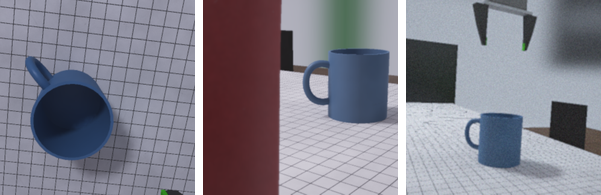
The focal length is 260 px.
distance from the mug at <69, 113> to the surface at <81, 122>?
The estimated distance from the surface at <81, 122> to the mug at <69, 113> is 20 mm.

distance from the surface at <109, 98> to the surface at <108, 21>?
The estimated distance from the surface at <108, 21> to the surface at <109, 98> is 100 mm.

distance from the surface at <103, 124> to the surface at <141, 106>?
The estimated distance from the surface at <141, 106> to the surface at <103, 124> is 83 mm.

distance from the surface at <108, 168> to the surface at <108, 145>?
The estimated distance from the surface at <108, 145> to the surface at <108, 168> is 36 mm.

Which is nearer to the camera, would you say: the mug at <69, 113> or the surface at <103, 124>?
Between the mug at <69, 113> and the surface at <103, 124>, the lens is nearest to the surface at <103, 124>.

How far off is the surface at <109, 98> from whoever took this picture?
In this image, the depth of the surface at <109, 98> is roughly 355 mm.

